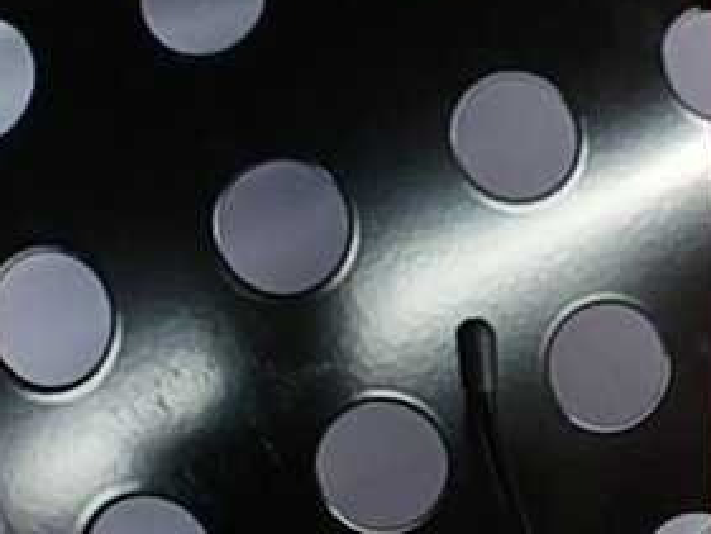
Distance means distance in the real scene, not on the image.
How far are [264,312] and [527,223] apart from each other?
1.84 inches

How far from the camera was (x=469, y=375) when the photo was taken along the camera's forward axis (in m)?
0.140

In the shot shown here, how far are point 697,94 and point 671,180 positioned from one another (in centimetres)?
1.7

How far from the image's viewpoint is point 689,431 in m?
0.143

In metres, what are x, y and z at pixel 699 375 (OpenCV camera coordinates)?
(0.061, 0.020, 0.144)

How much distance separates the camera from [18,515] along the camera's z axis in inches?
5.29

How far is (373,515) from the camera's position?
13.8cm

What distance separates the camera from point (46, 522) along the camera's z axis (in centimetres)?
13.5

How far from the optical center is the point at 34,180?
137 millimetres

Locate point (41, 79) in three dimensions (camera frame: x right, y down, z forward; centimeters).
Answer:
(-5.5, -3.0, 13.8)

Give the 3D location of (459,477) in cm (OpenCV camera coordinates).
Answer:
(1.7, 3.5, 14.0)

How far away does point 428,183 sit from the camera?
14.2 cm

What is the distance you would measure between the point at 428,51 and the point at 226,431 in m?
0.072

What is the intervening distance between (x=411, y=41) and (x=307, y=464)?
73mm

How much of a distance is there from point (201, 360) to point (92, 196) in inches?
1.27

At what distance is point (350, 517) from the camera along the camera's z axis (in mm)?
138

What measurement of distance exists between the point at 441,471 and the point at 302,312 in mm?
35

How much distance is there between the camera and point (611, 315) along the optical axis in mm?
143
